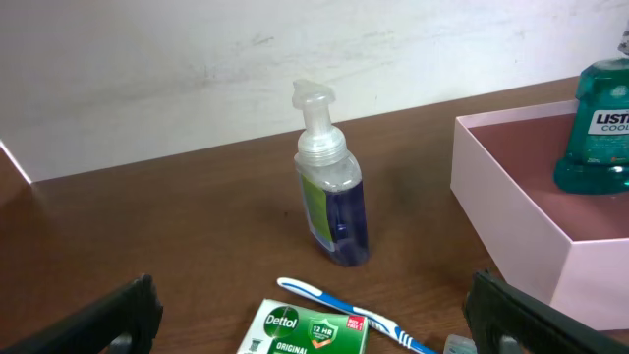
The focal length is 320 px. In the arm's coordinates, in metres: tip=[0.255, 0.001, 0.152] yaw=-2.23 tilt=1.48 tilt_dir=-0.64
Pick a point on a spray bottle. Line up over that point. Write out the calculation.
Spray bottle: pixel (330, 177)
Spot straight below the gripper: below the picture
Gap right in the picture ~ 0.003 m
Gap up in the picture ~ 0.161 m
Picture right, in the arm's axes = (cos(yaw), sin(yaw)) = (cos(-2.23), sin(-2.23)) = (-0.612, -0.790)
Picture up, in the arm's axes = (-sin(yaw), cos(yaw)) = (0.790, -0.612)
Move = gap right * picture right + gap up * picture up = 0.003 * (-0.612, -0.790) + 0.161 * (0.790, -0.612) = (0.125, -0.101) m
Target = tip + move = (0.255, 0.001) + (0.125, -0.101) = (0.380, -0.100) m
Length of the move = sqrt(0.125**2 + (-0.101)**2) = 0.161 m
Lined up already (within 0.02 m)? 0.161 >= 0.02, so no
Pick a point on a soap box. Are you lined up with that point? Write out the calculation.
Soap box: pixel (293, 329)
Spot straight below the gripper: below the picture
Gap right in the picture ~ -0.039 m
Gap up in the picture ~ 0.078 m
Picture right, in the arm's axes = (cos(yaw), sin(yaw)) = (cos(-2.23), sin(-2.23)) = (-0.612, -0.790)
Picture up, in the arm's axes = (-sin(yaw), cos(yaw)) = (0.790, -0.612)
Move = gap right * picture right + gap up * picture up = -0.039 * (-0.612, -0.790) + 0.078 * (0.790, -0.612) = (0.085, -0.017) m
Target = tip + move = (0.255, 0.001) + (0.085, -0.017) = (0.340, -0.016) m
Length of the move = sqrt(0.085**2 + (-0.017)**2) = 0.087 m
Lined up (within 0.02 m)? 0.087 >= 0.02, so no
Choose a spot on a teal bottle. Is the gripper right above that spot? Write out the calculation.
Teal bottle: pixel (593, 167)
Spot straight below the gripper: below the picture
Gap right in the picture ~ 0.263 m
Gap up in the picture ~ 0.215 m
Picture right, in the arm's axes = (cos(yaw), sin(yaw)) = (cos(-2.23), sin(-2.23)) = (-0.612, -0.790)
Picture up, in the arm's axes = (-sin(yaw), cos(yaw)) = (0.790, -0.612)
Move = gap right * picture right + gap up * picture up = 0.263 * (-0.612, -0.790) + 0.215 * (0.790, -0.612) = (0.009, -0.339) m
Target = tip + move = (0.255, 0.001) + (0.009, -0.339) = (0.264, -0.338) m
Length of the move = sqrt(0.009**2 + (-0.339)**2) = 0.339 m
Lined up (within 0.02 m)? 0.339 >= 0.02, so no
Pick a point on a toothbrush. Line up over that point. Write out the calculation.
Toothbrush: pixel (387, 327)
Spot straight below the gripper: below the picture
Gap right in the picture ~ 0.030 m
Gap up in the picture ~ 0.085 m
Picture right, in the arm's axes = (cos(yaw), sin(yaw)) = (cos(-2.23), sin(-2.23)) = (-0.612, -0.790)
Picture up, in the arm's axes = (-sin(yaw), cos(yaw)) = (0.790, -0.612)
Move = gap right * picture right + gap up * picture up = 0.030 * (-0.612, -0.790) + 0.085 * (0.790, -0.612) = (0.049, -0.076) m
Target = tip + move = (0.255, 0.001) + (0.049, -0.076) = (0.304, -0.075) m
Length of the move = sqrt(0.049**2 + (-0.076)**2) = 0.090 m
Lined up already (within 0.02 m)? 0.090 >= 0.02, so no
